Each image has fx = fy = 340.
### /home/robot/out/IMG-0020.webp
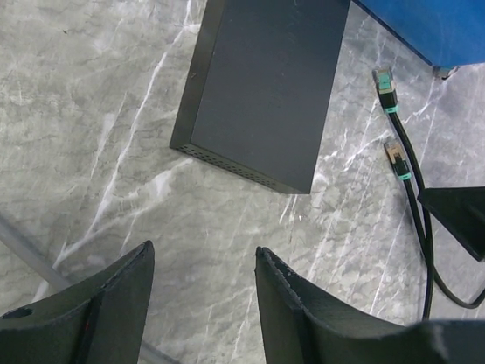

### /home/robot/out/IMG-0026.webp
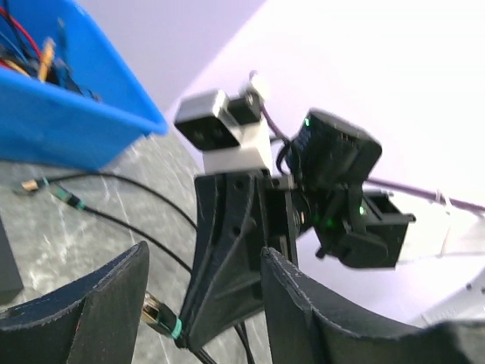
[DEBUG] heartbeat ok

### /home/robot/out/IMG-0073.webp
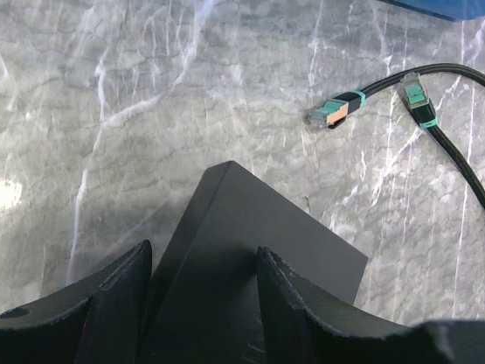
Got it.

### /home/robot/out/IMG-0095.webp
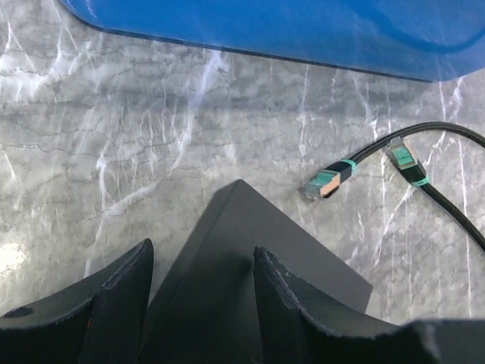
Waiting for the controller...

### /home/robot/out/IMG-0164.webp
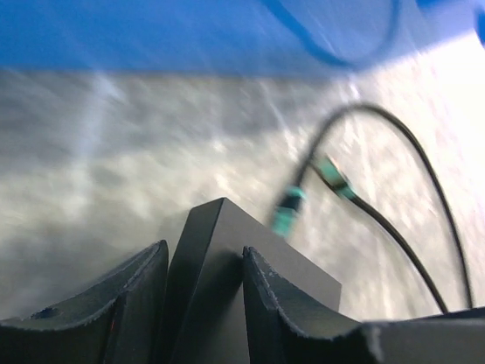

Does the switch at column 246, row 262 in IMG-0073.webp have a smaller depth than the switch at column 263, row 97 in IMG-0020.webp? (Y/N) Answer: Y
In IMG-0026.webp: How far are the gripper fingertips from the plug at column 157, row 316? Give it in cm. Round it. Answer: 6
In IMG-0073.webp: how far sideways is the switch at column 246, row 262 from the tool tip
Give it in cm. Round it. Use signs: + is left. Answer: -2
